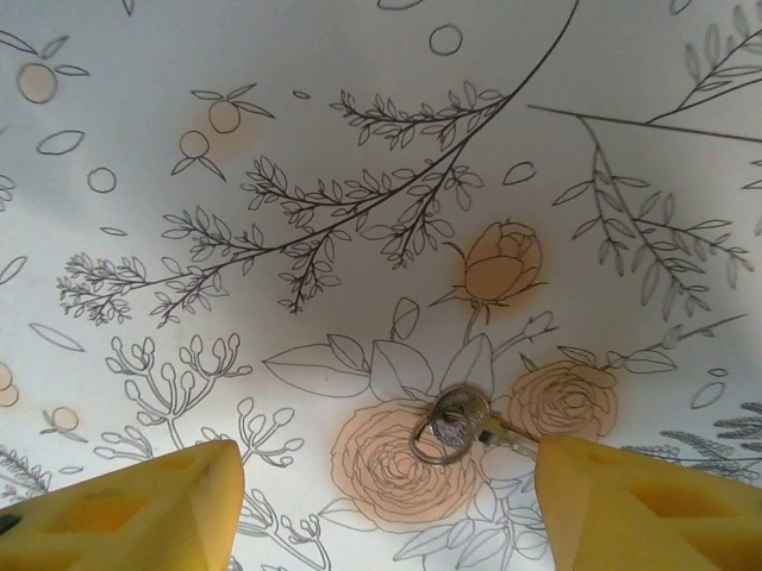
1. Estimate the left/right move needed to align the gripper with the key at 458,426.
right by 0.7 in
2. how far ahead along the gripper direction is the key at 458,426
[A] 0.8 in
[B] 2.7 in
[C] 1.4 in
A
